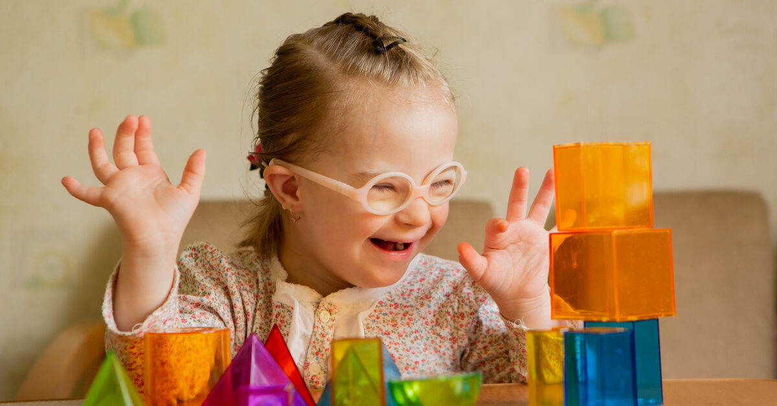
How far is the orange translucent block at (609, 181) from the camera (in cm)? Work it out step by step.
Edges: (554, 186), (651, 186)
Actual size ≈ 6.2 cm
Size in pixels = 651 - 554 = 97 px
Focal length ≈ 2070 px
Distance = focal length · actual size / size in pixels = 2070 · 6.2 / 97 = 132.3 cm
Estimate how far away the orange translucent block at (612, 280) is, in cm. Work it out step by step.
Edges: (548, 278), (674, 278)
Actual size ≈ 8.0 cm
Size in pixels = 674 - 548 = 126 px
Distance = focal length · actual size / size in pixels = 2070 · 8.0 / 126 = 131.4 cm
